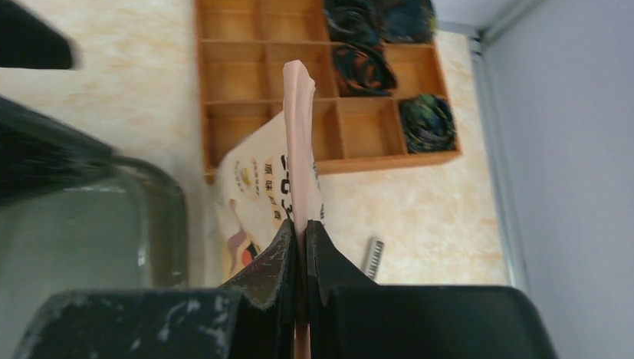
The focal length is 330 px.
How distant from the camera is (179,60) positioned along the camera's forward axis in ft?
1.464

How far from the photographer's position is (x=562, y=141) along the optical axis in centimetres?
49.8

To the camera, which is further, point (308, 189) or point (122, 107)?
point (122, 107)

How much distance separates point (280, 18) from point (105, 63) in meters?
0.247

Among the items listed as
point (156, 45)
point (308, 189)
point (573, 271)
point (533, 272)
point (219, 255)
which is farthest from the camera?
point (533, 272)

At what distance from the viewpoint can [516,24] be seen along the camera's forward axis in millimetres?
577

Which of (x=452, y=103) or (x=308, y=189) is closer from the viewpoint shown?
(x=308, y=189)

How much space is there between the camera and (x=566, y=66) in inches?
19.40

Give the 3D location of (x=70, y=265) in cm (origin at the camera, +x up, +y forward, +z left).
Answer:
(-9.3, 35.6, 27.0)

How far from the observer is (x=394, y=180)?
0.482 meters

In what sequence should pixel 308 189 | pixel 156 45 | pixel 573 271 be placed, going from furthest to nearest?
pixel 573 271 > pixel 156 45 > pixel 308 189

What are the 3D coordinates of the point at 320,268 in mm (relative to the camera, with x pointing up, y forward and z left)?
(-24, 90, -1)

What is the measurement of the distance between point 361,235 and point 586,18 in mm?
440

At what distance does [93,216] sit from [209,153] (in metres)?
0.148

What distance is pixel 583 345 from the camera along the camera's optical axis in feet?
1.514

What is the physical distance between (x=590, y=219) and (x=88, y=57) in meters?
0.707

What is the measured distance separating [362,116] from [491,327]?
474 mm

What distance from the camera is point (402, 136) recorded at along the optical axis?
447 mm

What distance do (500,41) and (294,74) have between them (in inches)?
24.34

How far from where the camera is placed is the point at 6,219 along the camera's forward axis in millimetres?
351

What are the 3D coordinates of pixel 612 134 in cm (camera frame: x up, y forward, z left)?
(5.9, 43.4, -38.9)

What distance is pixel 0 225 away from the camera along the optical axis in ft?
1.145
